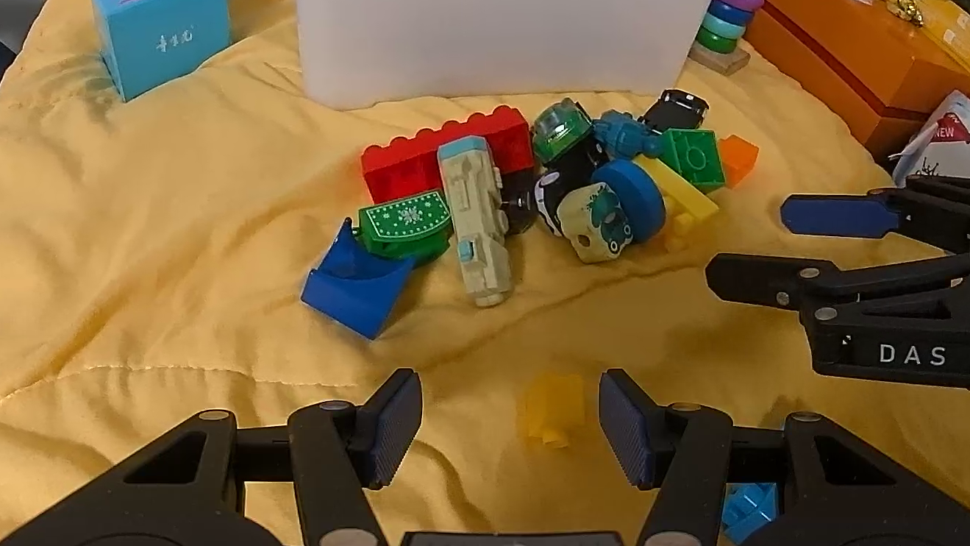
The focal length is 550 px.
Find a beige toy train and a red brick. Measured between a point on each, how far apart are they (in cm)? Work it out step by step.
Beige toy train: at (477, 228), depth ≈ 20.9 cm
Red brick: at (429, 158), depth ≈ 22.7 cm
Offset across the image ≈ 3.7 cm
Depth offset = 22.7 - 20.9 = 1.8 cm
Total distance = √(offset across the image² + depth offset²) = √(3.7² + 1.8²) = 4.1 cm
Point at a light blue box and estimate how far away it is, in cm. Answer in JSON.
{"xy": [157, 22], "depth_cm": 25.6}
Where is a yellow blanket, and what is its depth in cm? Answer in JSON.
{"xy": [106, 250], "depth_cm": 19.1}
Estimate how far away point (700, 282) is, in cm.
24.0
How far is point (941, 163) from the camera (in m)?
0.282
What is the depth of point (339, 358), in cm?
18.8
